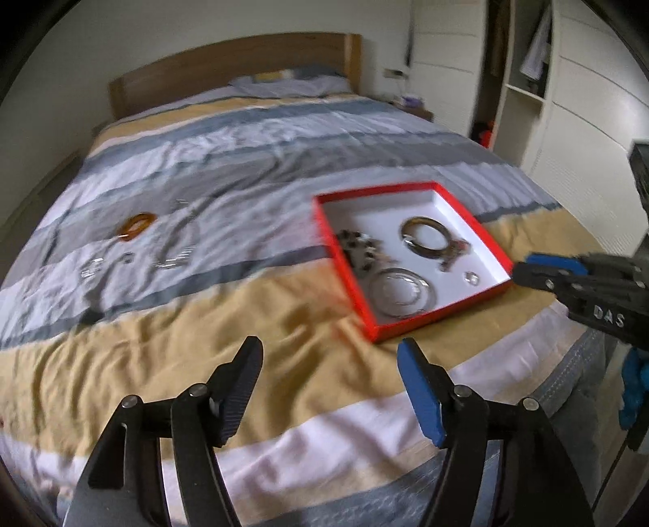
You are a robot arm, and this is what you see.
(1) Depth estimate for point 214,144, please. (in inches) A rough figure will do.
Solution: 24 in
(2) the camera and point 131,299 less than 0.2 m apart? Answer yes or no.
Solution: no
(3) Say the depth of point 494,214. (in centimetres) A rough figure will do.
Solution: 37 cm
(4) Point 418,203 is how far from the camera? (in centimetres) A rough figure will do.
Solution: 37 cm
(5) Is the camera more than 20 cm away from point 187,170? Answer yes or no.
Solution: yes
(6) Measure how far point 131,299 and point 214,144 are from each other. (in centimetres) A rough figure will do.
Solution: 56 cm
